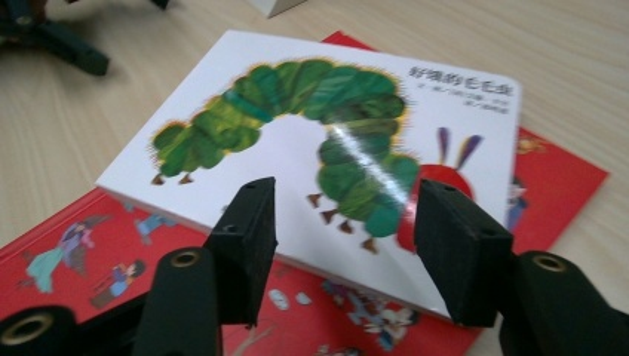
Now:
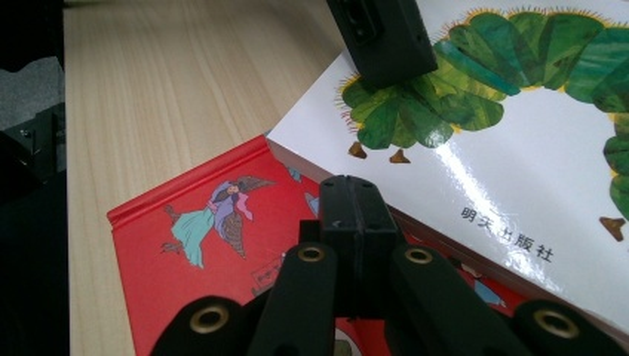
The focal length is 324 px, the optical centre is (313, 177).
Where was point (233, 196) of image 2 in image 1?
[79, 233]
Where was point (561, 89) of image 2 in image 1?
[300, 113]
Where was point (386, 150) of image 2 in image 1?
[178, 176]
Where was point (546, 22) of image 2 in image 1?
[299, 68]
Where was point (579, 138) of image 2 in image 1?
[304, 145]
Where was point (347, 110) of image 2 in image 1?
[155, 152]
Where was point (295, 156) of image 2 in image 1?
[117, 193]
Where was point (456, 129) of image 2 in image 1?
[227, 153]
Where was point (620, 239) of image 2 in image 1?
[316, 207]
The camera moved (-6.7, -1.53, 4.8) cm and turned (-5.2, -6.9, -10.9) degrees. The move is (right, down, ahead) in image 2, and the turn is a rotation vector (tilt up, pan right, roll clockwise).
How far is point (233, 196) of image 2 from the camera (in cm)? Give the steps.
Same point in image 1: (79, 233)
Lens distortion: small
Corrected for the turn = (79, 233) rotated by (5.2, 6.9, 10.9) degrees = (132, 162)
Disparity in x = 132 - 233 = -101 px
Pixels from centre = 132 - 313 = -181 px
Depth = (focal length · move right - pixels from centre · move ahead) / disparity = (324 · (-6.7) - (-181) · 4.8) / (-101) = (-2170.8 - (-868.8)) / (-101) = -1302 / (-101) = 12.9 cm
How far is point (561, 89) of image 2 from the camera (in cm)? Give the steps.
Same point in image 1: (300, 113)
Lens distortion: small
Corrected for the turn = (300, 113) rotated by (5.2, 6.9, 10.9) degrees = (355, 84)
Disparity in x = 355 - 561 = -206 px
Pixels from centre = 355 - 313 = 42 px
Depth = (focal length · move right - pixels from centre · move ahead) / disparity = (324 · (-6.7) - 42 · 4.8) / (-206) = (-2170.8 - 201.6) / (-206) = -2372.4 / (-206) = 11.5 cm
